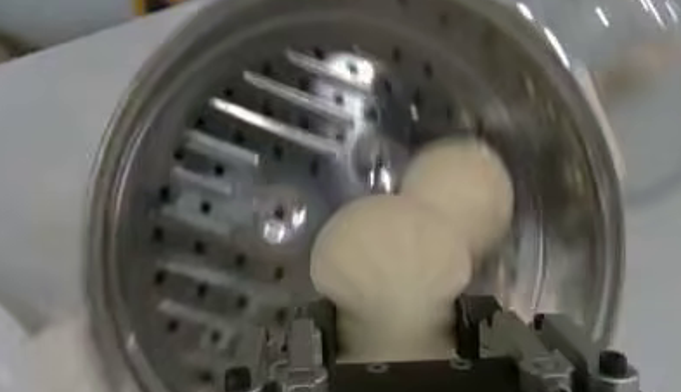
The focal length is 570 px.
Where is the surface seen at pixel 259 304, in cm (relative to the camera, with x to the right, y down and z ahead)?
(-4.9, 6.5, 35.0)

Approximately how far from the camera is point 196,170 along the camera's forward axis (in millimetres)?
342

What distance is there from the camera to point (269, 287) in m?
0.352

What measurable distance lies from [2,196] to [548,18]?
1.724ft

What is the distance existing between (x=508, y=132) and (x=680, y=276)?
14.81 inches

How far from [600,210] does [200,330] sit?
25.1 cm

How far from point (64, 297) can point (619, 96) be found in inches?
21.10

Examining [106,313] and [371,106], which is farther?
[371,106]

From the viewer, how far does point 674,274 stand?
0.618 m

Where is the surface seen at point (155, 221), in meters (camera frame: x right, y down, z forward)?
(-0.106, 0.014, 0.334)

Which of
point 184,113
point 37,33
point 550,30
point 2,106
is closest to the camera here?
point 184,113

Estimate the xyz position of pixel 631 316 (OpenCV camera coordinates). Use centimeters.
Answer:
(31.4, 13.0, 60.2)

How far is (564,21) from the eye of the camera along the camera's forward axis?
58.3cm

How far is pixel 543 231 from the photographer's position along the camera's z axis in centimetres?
39.7

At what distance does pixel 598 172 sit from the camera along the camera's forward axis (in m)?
0.340

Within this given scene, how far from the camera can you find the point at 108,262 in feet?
0.935

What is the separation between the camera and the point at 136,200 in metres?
0.327

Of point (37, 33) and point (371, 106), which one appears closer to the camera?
point (371, 106)

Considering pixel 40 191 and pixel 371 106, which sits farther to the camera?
pixel 40 191

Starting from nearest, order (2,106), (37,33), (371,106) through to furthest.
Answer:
(371,106)
(2,106)
(37,33)

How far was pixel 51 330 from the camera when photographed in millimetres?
275

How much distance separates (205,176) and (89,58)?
195mm

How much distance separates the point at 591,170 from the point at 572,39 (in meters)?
0.297
